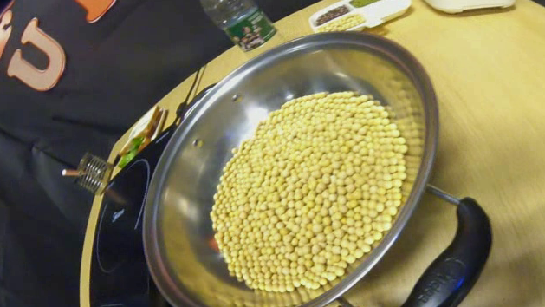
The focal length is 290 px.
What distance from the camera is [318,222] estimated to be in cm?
18.3

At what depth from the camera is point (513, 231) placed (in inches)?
4.25

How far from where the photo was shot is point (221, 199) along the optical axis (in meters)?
0.263

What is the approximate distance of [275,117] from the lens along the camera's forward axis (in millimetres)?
276

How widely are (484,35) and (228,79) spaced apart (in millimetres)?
278

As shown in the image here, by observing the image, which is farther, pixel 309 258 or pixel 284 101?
pixel 284 101

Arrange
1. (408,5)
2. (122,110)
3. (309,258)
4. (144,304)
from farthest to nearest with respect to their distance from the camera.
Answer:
(122,110)
(408,5)
(144,304)
(309,258)

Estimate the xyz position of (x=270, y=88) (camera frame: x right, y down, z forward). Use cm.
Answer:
(-0.4, -7.5, 27.6)

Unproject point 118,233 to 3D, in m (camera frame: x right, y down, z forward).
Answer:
(-0.227, 0.113, 0.335)

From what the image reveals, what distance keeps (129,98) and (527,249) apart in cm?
96.6

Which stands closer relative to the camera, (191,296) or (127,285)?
(191,296)

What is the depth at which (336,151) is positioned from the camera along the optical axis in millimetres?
209

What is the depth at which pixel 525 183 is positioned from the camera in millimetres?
118

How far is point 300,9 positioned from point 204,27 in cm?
25.6

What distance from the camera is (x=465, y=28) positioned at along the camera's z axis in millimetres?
233

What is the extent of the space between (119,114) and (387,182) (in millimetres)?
916

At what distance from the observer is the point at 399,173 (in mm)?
166
